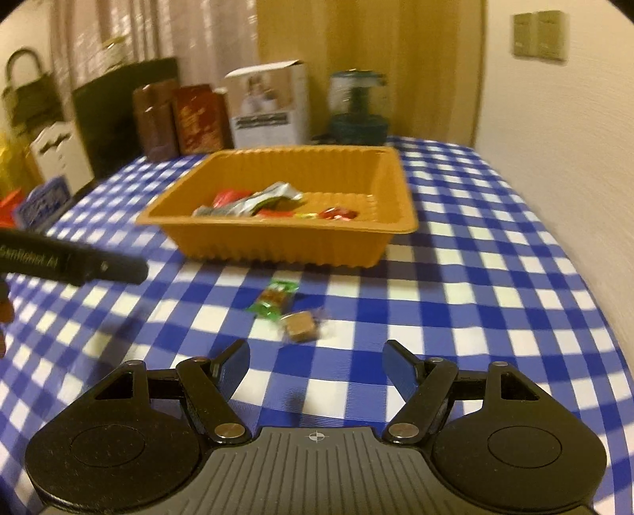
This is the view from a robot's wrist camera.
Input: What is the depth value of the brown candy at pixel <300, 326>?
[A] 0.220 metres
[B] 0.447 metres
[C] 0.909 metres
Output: [A] 0.220 metres
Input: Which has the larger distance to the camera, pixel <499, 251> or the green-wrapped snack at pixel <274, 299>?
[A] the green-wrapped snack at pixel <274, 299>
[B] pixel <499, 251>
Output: [B] pixel <499, 251>
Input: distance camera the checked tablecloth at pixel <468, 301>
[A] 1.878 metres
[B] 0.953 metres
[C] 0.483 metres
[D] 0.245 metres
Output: [D] 0.245 metres
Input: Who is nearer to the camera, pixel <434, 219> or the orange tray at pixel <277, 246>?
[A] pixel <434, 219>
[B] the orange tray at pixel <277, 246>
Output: [B] the orange tray at pixel <277, 246>
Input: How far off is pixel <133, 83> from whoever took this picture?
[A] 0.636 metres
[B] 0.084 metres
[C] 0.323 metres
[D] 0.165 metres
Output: [A] 0.636 metres
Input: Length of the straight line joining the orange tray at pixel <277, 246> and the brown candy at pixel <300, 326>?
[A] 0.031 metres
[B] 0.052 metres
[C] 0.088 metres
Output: [C] 0.088 metres
